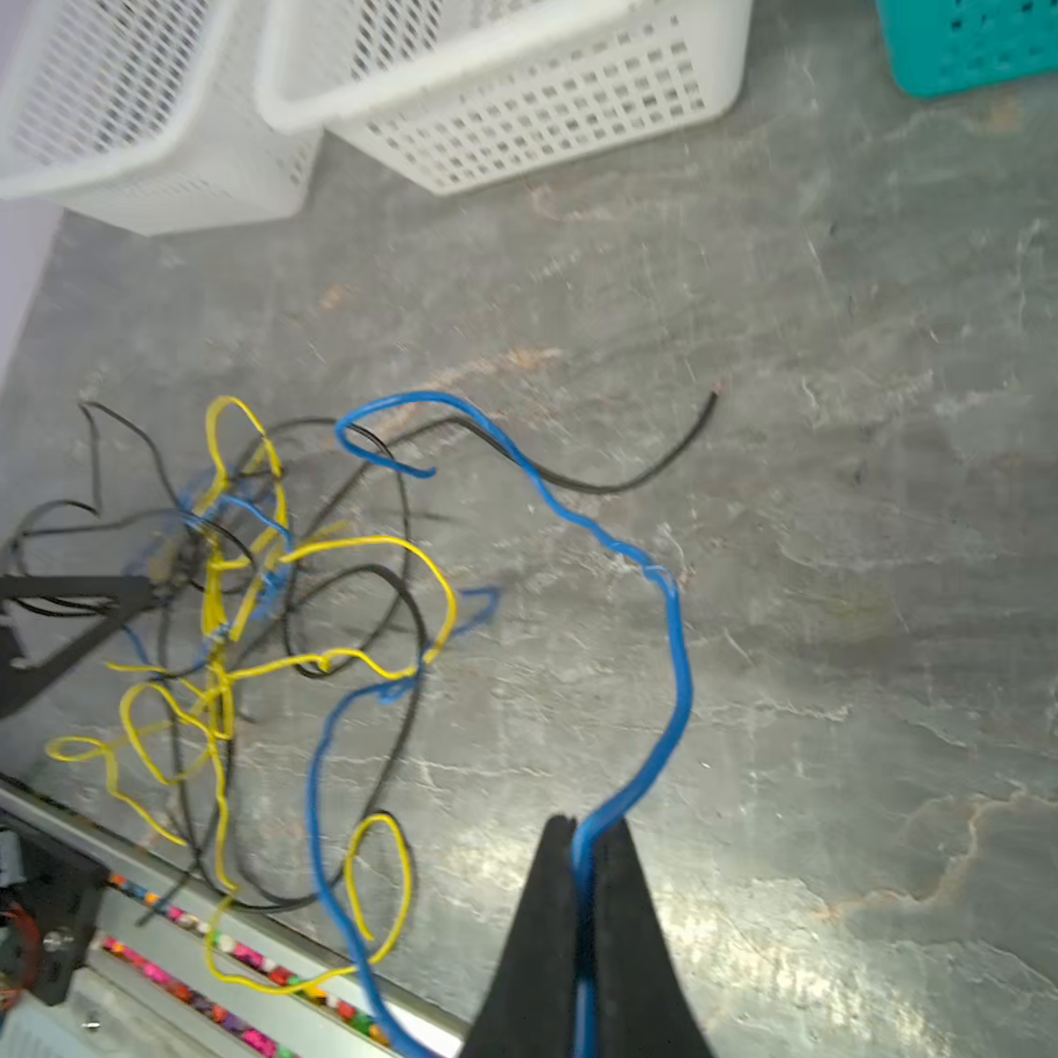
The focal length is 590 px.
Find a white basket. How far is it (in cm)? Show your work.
Location: (474, 93)
Edges: (255, 96), (735, 96)
Span in pixels = 735 - 255 = 480 px
True span ≈ 23.9 cm
Depth = focal length × true span / span in pixels = 590 × 23.9 / 480 = 29.4 cm
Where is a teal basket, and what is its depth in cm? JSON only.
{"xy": [962, 46], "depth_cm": 23.7}
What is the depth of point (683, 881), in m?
0.238
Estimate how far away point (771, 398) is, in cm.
27.0
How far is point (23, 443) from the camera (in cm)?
51.9
